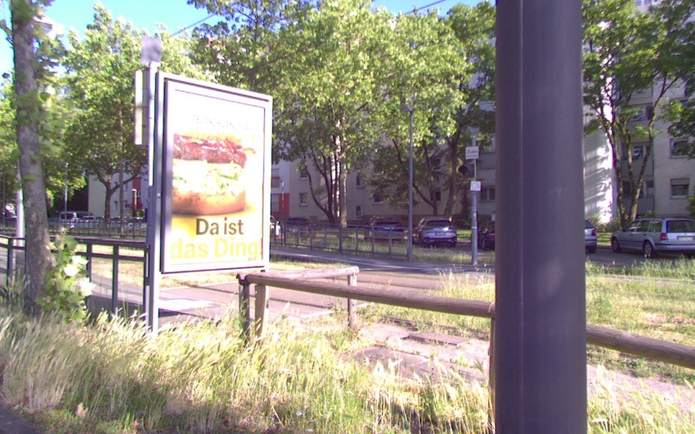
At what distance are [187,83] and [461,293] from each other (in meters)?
5.77

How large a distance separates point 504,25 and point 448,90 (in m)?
26.5

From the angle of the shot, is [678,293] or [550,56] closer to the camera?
[550,56]

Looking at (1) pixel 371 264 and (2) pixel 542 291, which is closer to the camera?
(2) pixel 542 291

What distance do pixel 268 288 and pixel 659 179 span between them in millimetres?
37164

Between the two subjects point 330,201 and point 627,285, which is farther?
point 330,201

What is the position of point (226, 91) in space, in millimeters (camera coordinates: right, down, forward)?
(-1326, -1333, 5885)

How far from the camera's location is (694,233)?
19037mm

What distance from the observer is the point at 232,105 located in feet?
19.2

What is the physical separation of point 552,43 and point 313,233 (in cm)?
1762

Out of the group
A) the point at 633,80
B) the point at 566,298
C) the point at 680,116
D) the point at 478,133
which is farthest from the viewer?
the point at 478,133

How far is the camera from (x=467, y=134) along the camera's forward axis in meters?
40.7

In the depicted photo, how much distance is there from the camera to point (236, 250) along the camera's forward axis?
5933 mm

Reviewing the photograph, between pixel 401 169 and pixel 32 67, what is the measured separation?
33.4 metres

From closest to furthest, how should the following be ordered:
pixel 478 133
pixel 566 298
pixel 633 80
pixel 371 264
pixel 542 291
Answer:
pixel 566 298, pixel 542 291, pixel 371 264, pixel 633 80, pixel 478 133

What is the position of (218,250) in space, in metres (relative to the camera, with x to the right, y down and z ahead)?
(-1.37, 0.34, 5.76)

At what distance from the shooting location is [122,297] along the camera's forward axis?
9.13m

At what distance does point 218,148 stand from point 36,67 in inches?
76.5

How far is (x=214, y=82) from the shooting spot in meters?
5.73

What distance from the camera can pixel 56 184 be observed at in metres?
64.3

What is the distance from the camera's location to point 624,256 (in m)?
21.4

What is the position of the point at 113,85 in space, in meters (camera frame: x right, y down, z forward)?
(-12.73, -6.93, 29.26)

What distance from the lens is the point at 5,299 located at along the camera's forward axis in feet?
26.8
